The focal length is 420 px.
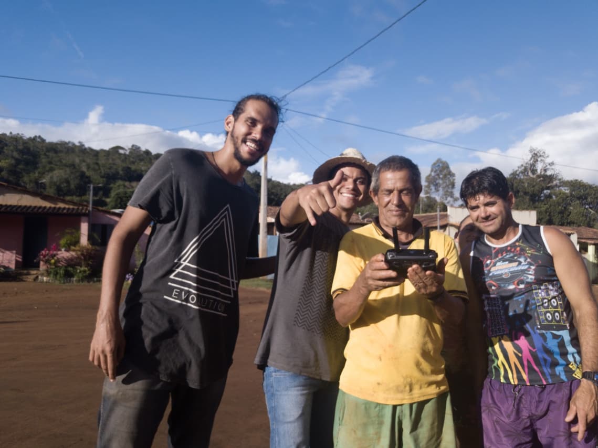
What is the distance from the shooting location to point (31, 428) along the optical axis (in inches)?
150

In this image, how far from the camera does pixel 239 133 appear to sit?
2.22m

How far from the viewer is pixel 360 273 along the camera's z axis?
1.86 metres

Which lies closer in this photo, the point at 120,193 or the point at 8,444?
the point at 8,444

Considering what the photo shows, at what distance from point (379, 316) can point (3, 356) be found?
20.6ft

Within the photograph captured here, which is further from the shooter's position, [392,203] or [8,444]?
[8,444]

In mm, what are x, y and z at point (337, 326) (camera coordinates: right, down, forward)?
(199, 523, 2174)

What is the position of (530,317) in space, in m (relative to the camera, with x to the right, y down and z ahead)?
(1.18, 0.48, 2.17)

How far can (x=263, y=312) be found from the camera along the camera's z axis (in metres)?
10.3

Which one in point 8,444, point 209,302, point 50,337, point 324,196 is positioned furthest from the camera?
point 50,337

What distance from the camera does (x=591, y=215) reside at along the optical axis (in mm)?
38390

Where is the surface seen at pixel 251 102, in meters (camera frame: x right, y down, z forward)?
(-0.25, -0.65, 2.26)

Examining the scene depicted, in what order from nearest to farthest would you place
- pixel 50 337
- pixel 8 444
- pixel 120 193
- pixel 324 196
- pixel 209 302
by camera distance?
1. pixel 324 196
2. pixel 209 302
3. pixel 8 444
4. pixel 50 337
5. pixel 120 193

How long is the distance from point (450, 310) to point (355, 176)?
108 cm

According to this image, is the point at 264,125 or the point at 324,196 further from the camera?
the point at 264,125

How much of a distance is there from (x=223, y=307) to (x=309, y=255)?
0.50 m

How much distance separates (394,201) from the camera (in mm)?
2074

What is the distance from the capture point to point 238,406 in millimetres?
4606

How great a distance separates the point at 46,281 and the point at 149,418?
1654 cm

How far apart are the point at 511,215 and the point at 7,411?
479 cm

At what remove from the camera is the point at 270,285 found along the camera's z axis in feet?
52.4

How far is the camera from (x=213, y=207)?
2053mm

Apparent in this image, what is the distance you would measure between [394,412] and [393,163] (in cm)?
116
